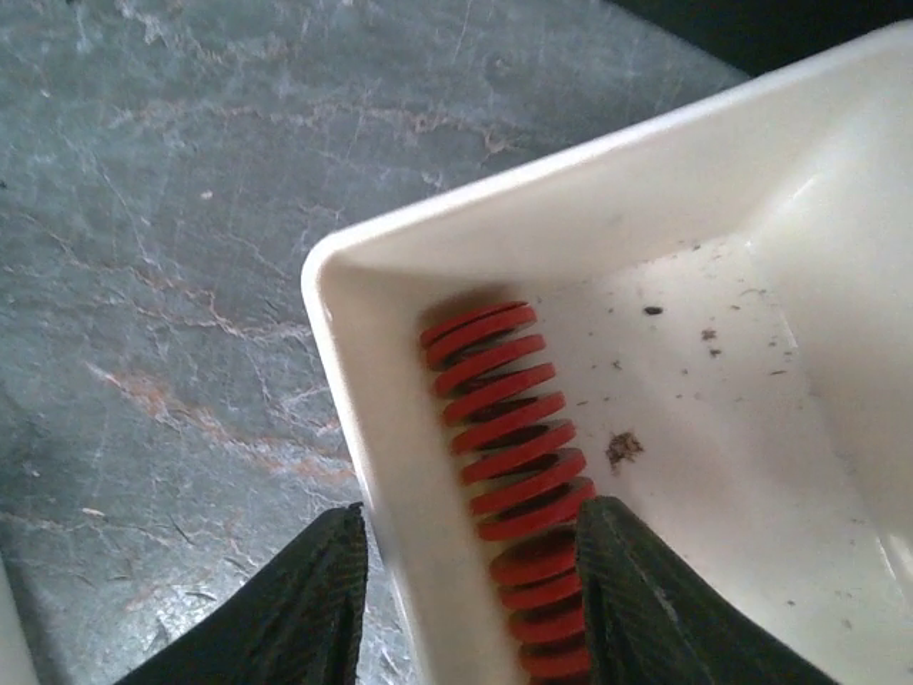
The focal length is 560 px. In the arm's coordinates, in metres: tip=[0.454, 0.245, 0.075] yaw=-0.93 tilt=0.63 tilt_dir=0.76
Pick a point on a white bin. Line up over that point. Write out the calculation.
White bin: pixel (571, 214)
Where the gripper would land: (471, 505)
Gap right in the picture: about 0.021 m
Gap up in the picture: about 0.058 m
Picture right, in the arm's axes = (cos(yaw), sin(yaw)) = (cos(-0.93), sin(-0.93)) = (0.598, -0.802)
Picture up, in the arm's axes = (-sin(yaw), cos(yaw)) = (0.802, 0.598)
Move = gap right * picture right + gap up * picture up = 0.021 * (0.598, -0.802) + 0.058 * (0.802, 0.598) = (0.059, 0.018) m
Target = tip + move = (0.454, 0.245) + (0.059, 0.018) = (0.513, 0.263) m
Length of the move = sqrt(0.059^2 + 0.018^2) = 0.062 m
Lined up before the move (within 0.02 m)? 0.062 >= 0.02, so no
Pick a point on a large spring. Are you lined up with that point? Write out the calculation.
Large spring: pixel (507, 430)
Where the gripper would land: (471, 505)
Gap right in the picture: about 0.008 m
Gap up in the picture: about 0.018 m
Picture right, in the arm's axes = (cos(yaw), sin(yaw)) = (cos(-0.93), sin(-0.93)) = (0.598, -0.802)
Picture up, in the arm's axes = (-sin(yaw), cos(yaw)) = (0.802, 0.598)
Move = gap right * picture right + gap up * picture up = 0.008 * (0.598, -0.802) + 0.018 * (0.802, 0.598) = (0.019, 0.004) m
Target = tip + move = (0.454, 0.245) + (0.019, 0.004) = (0.473, 0.249) m
Length of the move = sqrt(0.019^2 + 0.004^2) = 0.019 m
Lined up (within 0.02 m)? 0.019 < 0.02, so yes
